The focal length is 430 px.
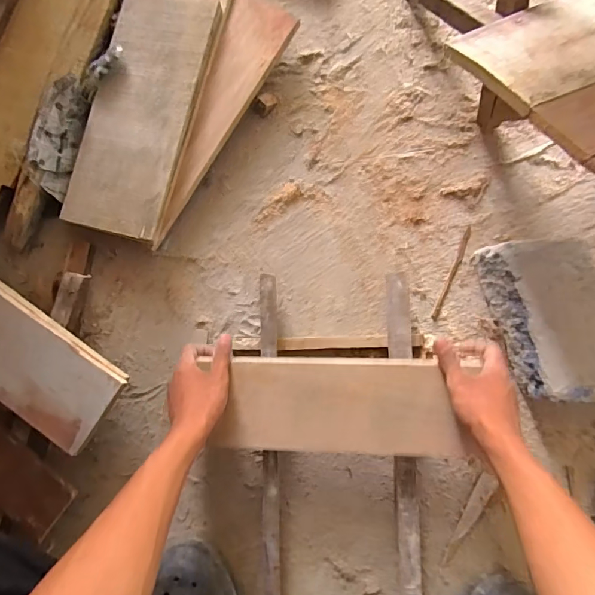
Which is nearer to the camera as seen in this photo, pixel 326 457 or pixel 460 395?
pixel 460 395

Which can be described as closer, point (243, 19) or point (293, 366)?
point (293, 366)

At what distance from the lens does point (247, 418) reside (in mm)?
526

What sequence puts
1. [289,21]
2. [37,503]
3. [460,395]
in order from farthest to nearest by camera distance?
[289,21] → [37,503] → [460,395]

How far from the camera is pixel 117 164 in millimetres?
582

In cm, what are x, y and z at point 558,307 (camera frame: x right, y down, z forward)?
(30.8, 1.2, 52.8)

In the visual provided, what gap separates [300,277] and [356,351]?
0.132 m

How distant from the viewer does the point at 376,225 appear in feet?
2.039

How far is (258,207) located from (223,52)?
22.4 cm

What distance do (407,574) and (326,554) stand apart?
0.351 ft

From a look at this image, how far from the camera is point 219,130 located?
605 millimetres

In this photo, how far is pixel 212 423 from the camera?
474 mm

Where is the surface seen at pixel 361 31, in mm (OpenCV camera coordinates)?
(93, -391, 641)

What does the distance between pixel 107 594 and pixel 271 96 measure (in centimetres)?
61.9

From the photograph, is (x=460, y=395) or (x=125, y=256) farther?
(x=125, y=256)

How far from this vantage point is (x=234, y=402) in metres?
0.530

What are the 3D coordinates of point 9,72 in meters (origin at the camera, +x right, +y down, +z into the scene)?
(-0.417, -0.327, 0.598)

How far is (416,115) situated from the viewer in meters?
0.629

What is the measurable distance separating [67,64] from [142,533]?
0.624 meters

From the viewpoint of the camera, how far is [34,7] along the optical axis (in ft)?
1.971

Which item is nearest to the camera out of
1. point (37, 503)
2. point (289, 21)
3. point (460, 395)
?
point (460, 395)

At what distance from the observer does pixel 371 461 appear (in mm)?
592

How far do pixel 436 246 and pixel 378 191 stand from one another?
11.3 cm
